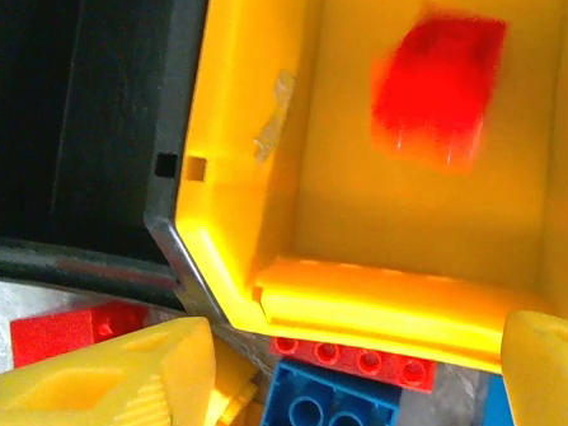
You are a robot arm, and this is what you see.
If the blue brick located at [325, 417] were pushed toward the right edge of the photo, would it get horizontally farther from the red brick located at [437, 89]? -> No.
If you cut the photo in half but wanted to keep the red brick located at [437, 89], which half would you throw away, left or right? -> Left.
